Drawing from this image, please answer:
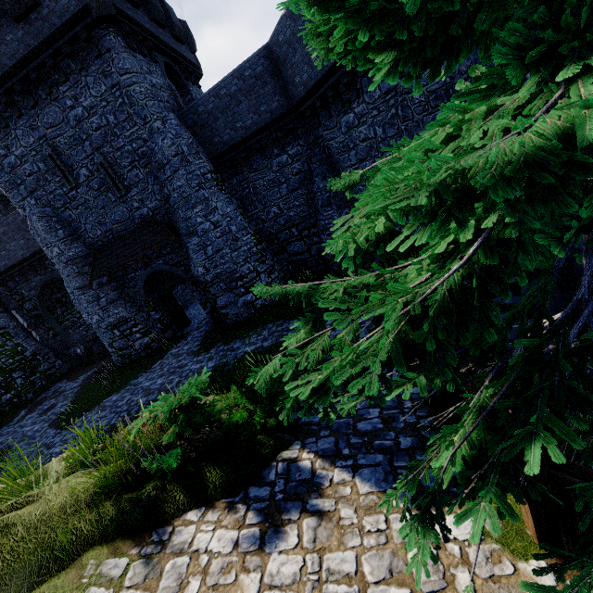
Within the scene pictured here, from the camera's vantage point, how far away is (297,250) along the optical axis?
1764 cm

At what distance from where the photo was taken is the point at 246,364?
1116 centimetres

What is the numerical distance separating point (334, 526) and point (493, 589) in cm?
161

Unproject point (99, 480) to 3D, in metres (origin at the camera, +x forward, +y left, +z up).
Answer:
(4.61, 3.06, -2.86)

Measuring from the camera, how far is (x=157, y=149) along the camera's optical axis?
13.9 meters

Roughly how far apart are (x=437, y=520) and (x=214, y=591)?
278 centimetres

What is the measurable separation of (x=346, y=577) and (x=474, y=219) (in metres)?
3.73

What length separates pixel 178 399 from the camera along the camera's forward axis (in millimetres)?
4828

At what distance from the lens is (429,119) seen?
8812mm

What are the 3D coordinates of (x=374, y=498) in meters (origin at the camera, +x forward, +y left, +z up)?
(3.79, -1.00, -2.59)

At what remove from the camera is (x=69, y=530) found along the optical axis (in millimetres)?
4082

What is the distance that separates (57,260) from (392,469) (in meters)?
19.5

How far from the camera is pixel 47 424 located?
15297 mm

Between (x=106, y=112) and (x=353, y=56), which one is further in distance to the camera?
(x=106, y=112)

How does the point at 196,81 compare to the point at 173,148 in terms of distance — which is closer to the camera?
the point at 173,148

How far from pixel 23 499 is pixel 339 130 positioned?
1419cm

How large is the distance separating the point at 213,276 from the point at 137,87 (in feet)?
29.5

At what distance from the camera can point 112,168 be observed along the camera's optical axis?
14617 mm

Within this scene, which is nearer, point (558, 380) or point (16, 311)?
point (558, 380)

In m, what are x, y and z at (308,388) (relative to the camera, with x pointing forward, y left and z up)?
(2.13, -0.08, -0.66)

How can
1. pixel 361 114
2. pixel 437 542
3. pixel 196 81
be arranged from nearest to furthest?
pixel 437 542 < pixel 361 114 < pixel 196 81

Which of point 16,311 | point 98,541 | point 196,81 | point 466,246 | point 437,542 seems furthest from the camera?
point 16,311

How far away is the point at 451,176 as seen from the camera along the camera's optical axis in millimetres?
1225
